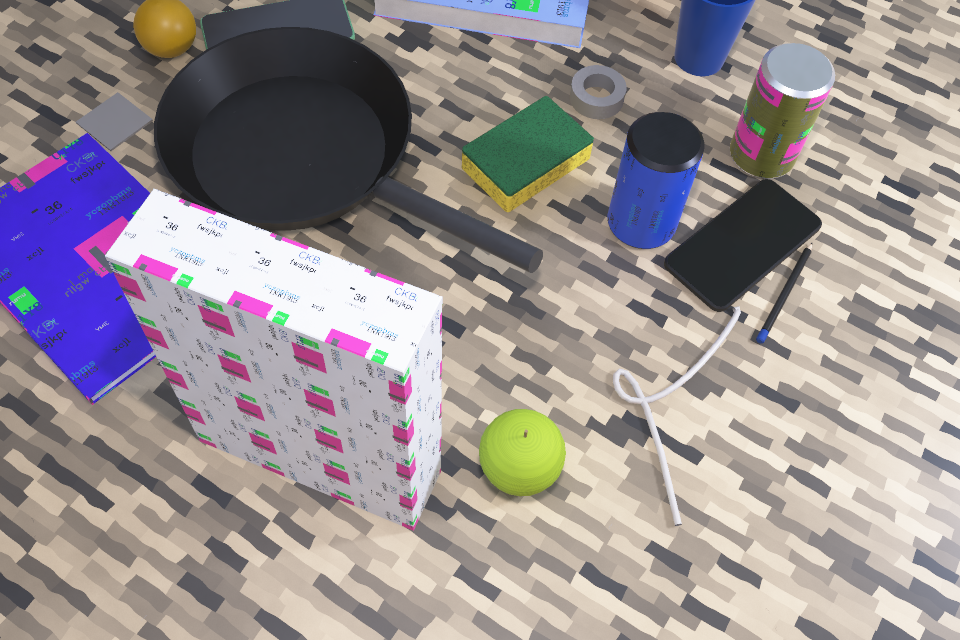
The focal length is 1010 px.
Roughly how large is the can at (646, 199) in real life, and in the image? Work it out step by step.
Real size: about 13.0 cm
Endpoints: (631, 246), (675, 114)
Size in the image = sqrt((675 - 631)^2 + (246 - 114)^2) = 139 px
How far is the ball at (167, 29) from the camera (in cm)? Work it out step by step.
Real size: about 5.8 cm
Endpoints: (134, 29), (195, 29)
Size in the image = 195 - 134 = 61 px
Depth = focal length * real size / size in the image = 1010 * 5.8 / 61 = 96.0 cm
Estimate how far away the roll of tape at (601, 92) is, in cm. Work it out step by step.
Real size: about 5.5 cm
Endpoints: (571, 86), (624, 97)
Size in the image = sqrt((624 - 571)^2 + (97 - 86)^2) = 54 px
Depth = focal length * real size / size in the image = 1010 * 5.5 / 54 = 102.9 cm
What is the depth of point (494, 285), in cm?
92.0
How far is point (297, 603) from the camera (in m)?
0.771
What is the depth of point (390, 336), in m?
0.574
